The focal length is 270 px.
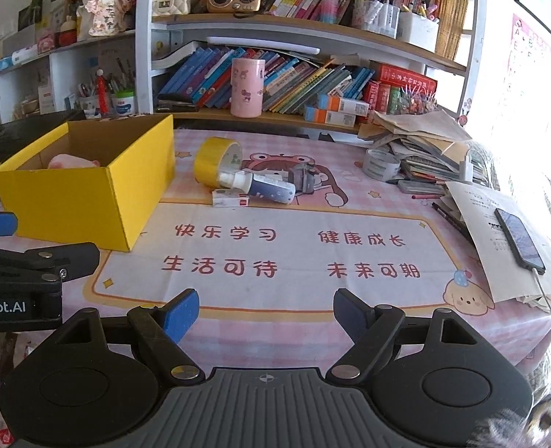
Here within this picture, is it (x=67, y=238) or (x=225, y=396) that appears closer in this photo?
(x=225, y=396)

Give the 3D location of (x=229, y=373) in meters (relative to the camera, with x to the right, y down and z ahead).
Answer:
(-0.010, 0.034, 0.055)

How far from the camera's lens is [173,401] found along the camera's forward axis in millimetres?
44

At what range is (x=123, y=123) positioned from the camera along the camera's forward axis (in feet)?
1.292

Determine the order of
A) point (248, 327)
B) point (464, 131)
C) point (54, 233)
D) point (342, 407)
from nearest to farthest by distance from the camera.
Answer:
point (342, 407), point (248, 327), point (54, 233), point (464, 131)

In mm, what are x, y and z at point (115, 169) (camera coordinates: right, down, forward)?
(-168, -58, 248)

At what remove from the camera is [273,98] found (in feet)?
2.373

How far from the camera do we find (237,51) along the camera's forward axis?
64.1 cm

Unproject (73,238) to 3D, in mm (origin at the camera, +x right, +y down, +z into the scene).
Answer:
(-262, 18, 284)

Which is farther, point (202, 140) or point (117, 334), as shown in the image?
point (202, 140)

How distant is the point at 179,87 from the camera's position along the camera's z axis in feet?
2.275

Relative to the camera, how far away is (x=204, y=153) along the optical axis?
0.394m

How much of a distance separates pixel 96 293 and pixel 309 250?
261 mm

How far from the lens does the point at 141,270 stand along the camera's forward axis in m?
0.281

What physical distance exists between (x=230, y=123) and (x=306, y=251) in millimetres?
537

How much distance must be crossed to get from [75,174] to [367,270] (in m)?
0.358

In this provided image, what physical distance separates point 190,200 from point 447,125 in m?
0.655

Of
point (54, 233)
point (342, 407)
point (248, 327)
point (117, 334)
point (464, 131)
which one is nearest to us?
point (342, 407)

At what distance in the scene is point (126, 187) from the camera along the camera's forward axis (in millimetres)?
277

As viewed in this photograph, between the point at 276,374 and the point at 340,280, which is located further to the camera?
the point at 340,280

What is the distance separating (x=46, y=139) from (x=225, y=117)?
0.465 metres

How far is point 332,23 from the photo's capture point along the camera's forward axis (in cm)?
55.9

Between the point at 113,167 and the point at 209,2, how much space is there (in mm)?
556
